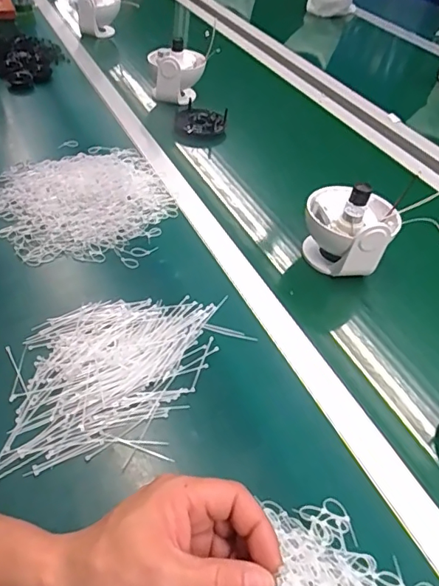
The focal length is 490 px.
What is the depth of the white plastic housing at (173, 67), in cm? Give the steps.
Opposite edges: (177, 37), (177, 105)
Physical size ≈ 13.9 cm
Size in the image = 105 - 37 = 68 px
Distance = focal length * physical size / size in the image = 490 * 13.9 / 68 = 100.2 cm
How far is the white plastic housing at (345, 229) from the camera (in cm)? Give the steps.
Opposite edges: (306, 225), (401, 225)
Physical size ≈ 12.9 cm
Size in the image = 401 - 306 = 95 px
Distance = focal length * physical size / size in the image = 490 * 12.9 / 95 = 66.5 cm
